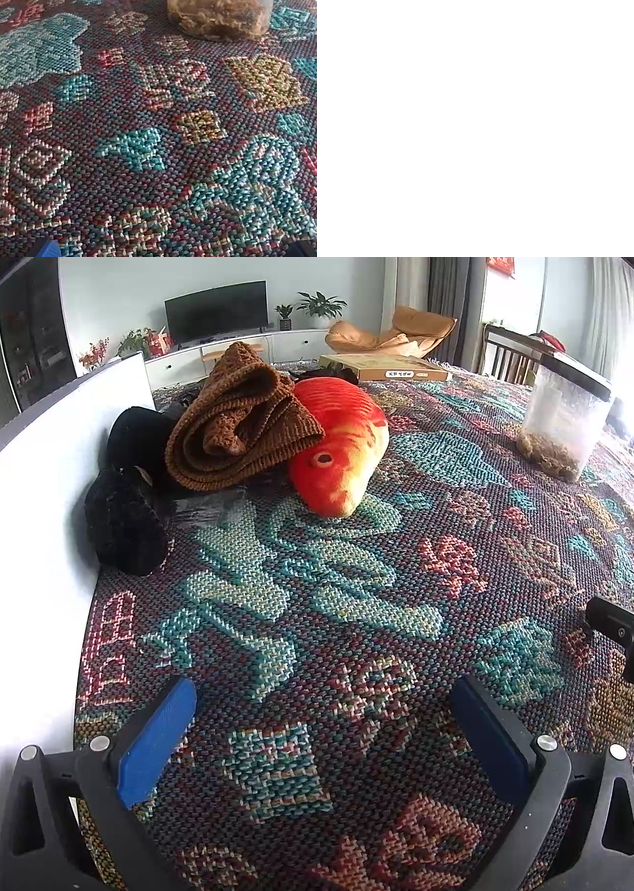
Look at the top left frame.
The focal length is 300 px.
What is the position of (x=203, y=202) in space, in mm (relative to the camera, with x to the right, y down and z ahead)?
(19, 32, 127)

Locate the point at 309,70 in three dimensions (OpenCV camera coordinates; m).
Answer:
(0.103, -0.042, 0.187)

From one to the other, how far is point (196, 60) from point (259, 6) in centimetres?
6.4

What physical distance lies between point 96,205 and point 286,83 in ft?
0.434

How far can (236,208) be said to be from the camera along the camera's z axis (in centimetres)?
12.4

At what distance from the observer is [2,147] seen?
5.97 inches

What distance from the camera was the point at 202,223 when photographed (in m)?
0.120

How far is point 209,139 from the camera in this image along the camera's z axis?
0.487 feet

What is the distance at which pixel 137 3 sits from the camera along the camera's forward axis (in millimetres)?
253

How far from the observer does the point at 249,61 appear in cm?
19.0

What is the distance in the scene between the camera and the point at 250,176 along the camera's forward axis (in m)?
0.133

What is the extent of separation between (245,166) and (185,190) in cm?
3.1

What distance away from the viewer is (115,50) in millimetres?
203

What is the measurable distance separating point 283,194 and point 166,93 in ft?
0.281

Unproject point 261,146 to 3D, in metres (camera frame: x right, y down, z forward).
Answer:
(0.051, 0.008, 0.144)

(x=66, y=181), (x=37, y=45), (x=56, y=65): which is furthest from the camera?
(x=37, y=45)

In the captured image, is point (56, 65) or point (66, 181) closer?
point (66, 181)

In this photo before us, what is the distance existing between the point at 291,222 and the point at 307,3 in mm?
241

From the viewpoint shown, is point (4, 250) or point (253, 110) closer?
point (4, 250)

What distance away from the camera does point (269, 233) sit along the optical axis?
0.114 meters

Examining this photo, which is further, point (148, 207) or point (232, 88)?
point (232, 88)

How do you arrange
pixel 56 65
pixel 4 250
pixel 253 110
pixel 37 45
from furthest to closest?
pixel 37 45 > pixel 56 65 > pixel 253 110 > pixel 4 250

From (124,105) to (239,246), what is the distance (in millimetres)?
97
